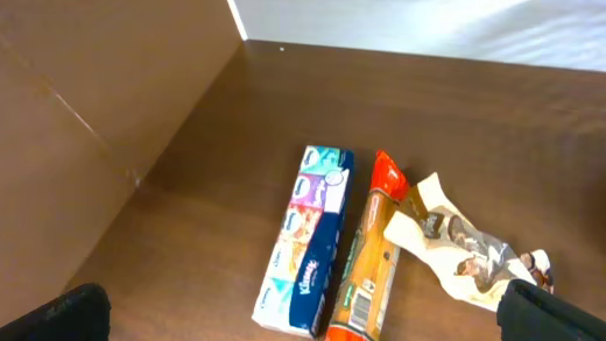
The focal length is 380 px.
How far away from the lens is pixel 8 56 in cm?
47.0

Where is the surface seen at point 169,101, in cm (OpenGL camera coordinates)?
(-25.1, 13.0, -72.2)

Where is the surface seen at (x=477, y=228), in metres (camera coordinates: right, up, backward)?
(0.239, -0.080, -0.510)

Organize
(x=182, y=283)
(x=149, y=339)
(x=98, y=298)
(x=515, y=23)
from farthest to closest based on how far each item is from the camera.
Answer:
(x=515, y=23) > (x=182, y=283) > (x=149, y=339) > (x=98, y=298)

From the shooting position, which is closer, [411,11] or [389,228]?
[389,228]

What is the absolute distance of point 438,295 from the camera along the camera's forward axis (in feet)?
1.55

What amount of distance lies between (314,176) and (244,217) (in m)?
0.14

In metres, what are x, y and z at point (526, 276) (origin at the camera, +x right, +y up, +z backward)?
(0.255, -0.121, -0.420)

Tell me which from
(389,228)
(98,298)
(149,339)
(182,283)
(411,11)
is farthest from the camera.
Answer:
(411,11)

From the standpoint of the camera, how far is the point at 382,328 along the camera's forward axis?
46.5 cm

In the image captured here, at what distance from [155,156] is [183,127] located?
0.08 metres

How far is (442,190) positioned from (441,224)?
0.09 meters

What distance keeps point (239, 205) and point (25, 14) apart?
0.38 m

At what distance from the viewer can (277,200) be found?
23.95 inches

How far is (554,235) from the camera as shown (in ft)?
1.58

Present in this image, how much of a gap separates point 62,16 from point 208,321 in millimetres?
456

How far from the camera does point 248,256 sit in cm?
56.2

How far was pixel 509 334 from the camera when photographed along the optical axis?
8.9cm

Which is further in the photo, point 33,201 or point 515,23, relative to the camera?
point 515,23

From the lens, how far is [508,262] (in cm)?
44.1

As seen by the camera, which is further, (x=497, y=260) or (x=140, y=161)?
(x=140, y=161)

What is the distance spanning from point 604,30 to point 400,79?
325mm

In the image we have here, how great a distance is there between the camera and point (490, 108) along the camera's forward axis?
625 millimetres
